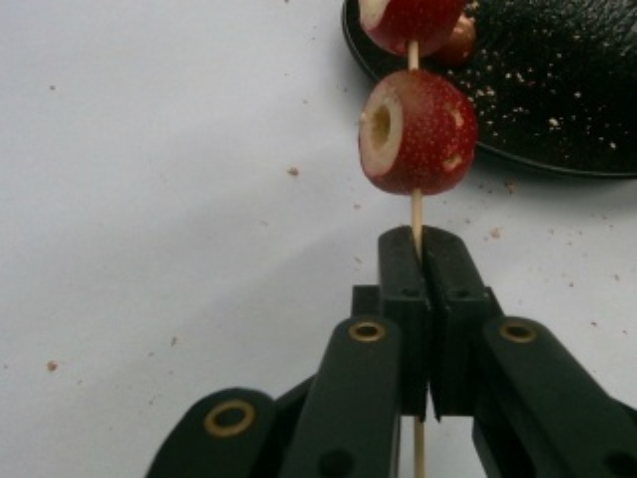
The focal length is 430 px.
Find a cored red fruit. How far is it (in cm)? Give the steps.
Position in the image: (417, 136)
Edge pixels: (418, 70), (418, 188)
Apparent size = 188 - 70 = 118 px
Physical size ≈ 2.5 cm
Depth = focal length × physical size / apparent size = 430 × 2.5 / 118 = 9.1 cm
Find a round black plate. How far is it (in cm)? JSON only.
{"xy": [590, 84], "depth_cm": 23.9}
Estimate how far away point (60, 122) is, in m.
0.187
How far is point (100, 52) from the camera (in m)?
0.217
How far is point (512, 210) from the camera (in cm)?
19.0
